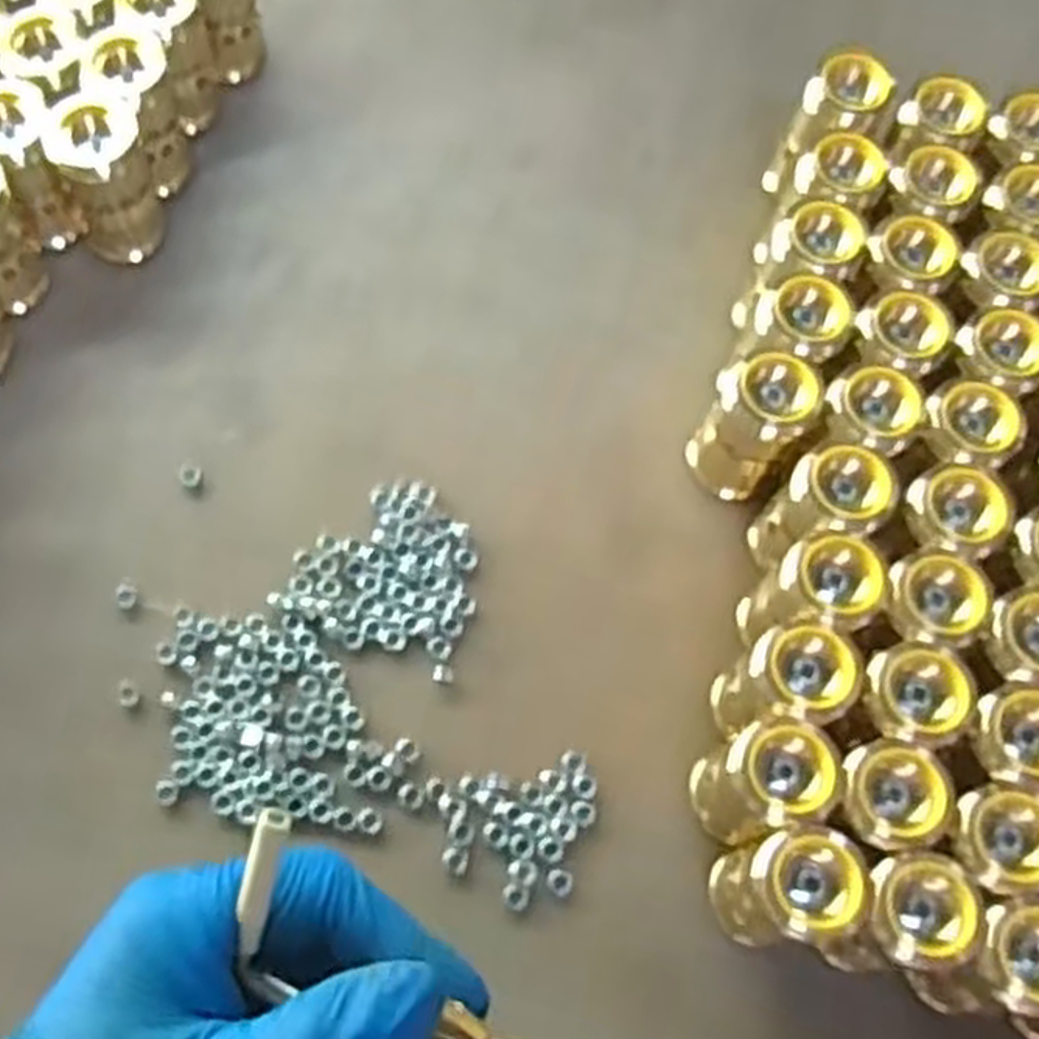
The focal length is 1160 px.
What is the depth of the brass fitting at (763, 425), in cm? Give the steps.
Edge pixels: (805, 361), (697, 481)
Actual span: about 5.7 cm
Span in the image = sqrt((805 - 697)^2 + (481 - 361)^2) = 161 px
Depth = focal length * actual span / span in the image = 1160 * 5.7 / 161 = 41.1 cm
